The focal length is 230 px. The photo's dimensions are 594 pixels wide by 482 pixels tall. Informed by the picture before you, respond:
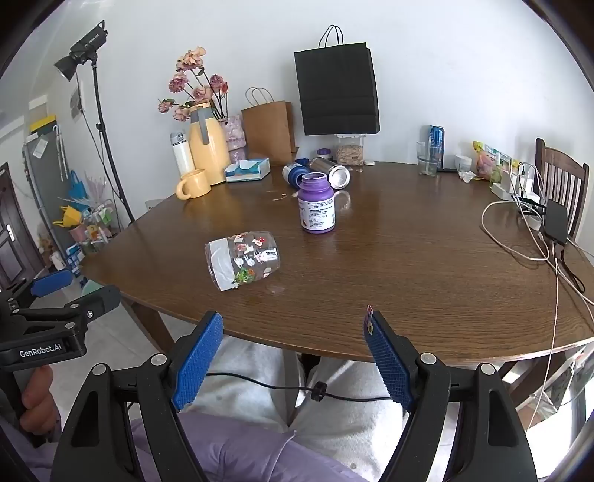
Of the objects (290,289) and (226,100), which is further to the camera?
(226,100)

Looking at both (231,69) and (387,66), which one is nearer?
(387,66)

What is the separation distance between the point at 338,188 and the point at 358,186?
6.3 cm

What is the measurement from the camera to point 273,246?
30.3 centimetres

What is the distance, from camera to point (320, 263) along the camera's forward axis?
336mm

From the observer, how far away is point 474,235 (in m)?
0.338

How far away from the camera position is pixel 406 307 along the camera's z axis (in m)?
0.245

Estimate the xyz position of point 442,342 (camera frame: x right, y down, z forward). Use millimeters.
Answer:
(161, 99, 195)

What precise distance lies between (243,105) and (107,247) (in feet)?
2.487

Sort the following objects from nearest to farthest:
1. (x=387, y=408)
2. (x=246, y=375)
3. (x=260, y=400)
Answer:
(x=387, y=408), (x=260, y=400), (x=246, y=375)

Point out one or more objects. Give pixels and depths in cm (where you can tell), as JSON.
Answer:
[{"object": "brown table", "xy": [390, 260], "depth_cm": 32.2}, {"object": "purple bottle", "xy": [316, 204], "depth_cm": 36.7}, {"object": "steel can", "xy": [330, 173]}]

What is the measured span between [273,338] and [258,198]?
0.427m

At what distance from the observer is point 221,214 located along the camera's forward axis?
0.536m

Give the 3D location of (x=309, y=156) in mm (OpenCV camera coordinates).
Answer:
(62, -390, 874)

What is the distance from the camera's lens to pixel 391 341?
8.3 cm

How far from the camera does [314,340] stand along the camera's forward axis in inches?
9.10

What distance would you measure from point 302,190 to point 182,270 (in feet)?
0.822

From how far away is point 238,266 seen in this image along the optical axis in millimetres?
284
